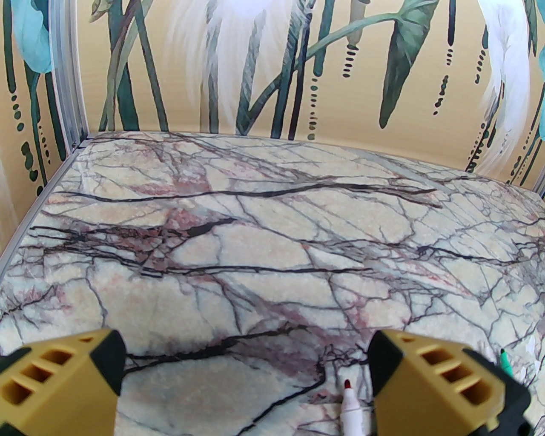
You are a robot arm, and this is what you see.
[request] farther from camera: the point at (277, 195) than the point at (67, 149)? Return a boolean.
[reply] false
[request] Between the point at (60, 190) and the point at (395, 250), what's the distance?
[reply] 15.2 inches
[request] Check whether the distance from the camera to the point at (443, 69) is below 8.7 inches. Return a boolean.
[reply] false
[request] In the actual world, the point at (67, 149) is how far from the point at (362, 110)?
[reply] 19.7 inches
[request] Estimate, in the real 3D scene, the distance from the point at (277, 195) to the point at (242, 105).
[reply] 7.0 inches
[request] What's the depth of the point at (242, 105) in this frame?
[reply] 16.2 inches
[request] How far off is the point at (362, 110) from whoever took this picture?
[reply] 16.1 inches
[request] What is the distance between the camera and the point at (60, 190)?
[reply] 11.2 inches
